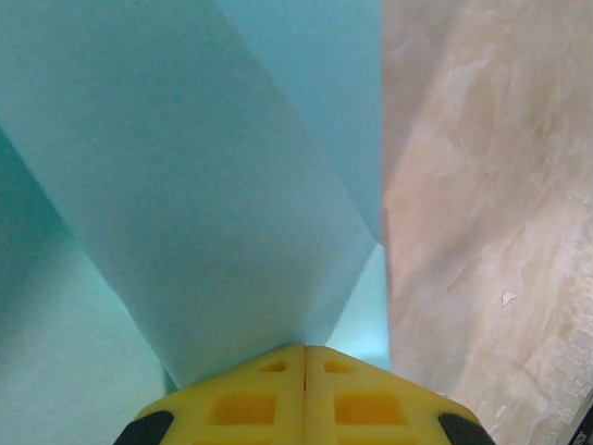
(1) At what distance from the camera does the spot at pixel (168, 155) appear, in metres?
Solution: 0.062 m
(2) which one closer to camera, the creased paper plane @ (178, 164) or the small pale fleck @ (506, 297)?
Solution: the creased paper plane
(3) Next: the spot at pixel (167, 424) or the spot at pixel (478, 258), which is closer to the camera?
Solution: the spot at pixel (167, 424)
(4) Does the camera see the spot at pixel (346, 271) from a shorter distance than the spot at pixel (551, 303)? Return a boolean.
Solution: true
